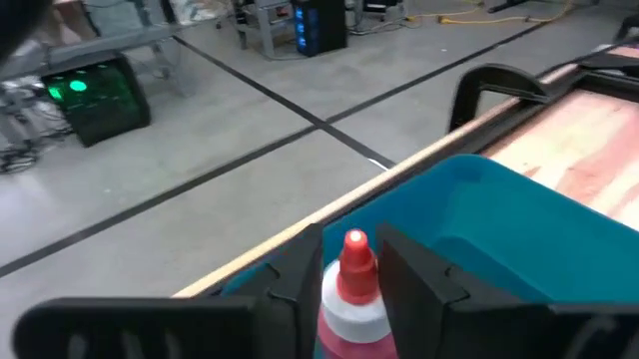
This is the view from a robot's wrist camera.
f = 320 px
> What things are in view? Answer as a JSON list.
["bottle", "teal bin", "gripper", "table", "computer tower", "cables", "floor"]
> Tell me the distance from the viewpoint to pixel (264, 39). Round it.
About 10 feet.
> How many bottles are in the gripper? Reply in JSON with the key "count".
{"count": 1}
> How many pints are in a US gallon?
There are eight pints in a US gallon.
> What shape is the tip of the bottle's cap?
It is a narrow, rounded nozzle shape.
